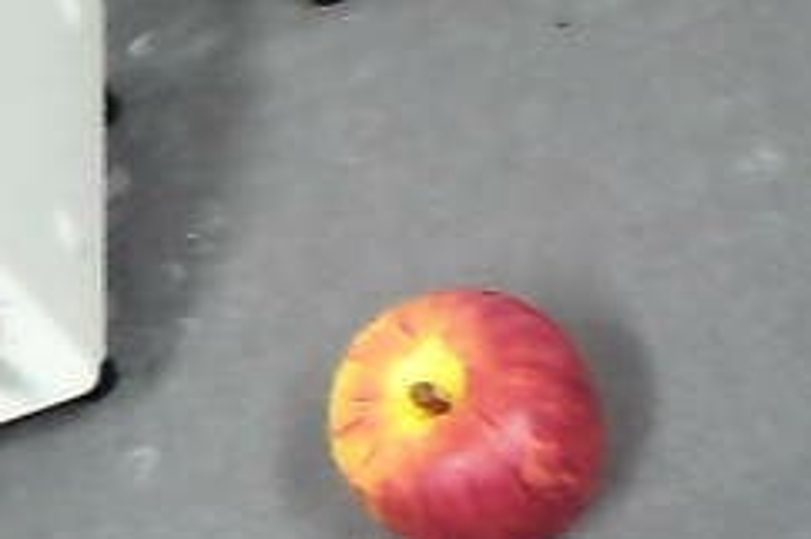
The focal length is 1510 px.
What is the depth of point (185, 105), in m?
0.609
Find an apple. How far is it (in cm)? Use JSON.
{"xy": [464, 423], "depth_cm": 39.1}
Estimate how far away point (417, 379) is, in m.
0.401
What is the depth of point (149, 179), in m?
0.589
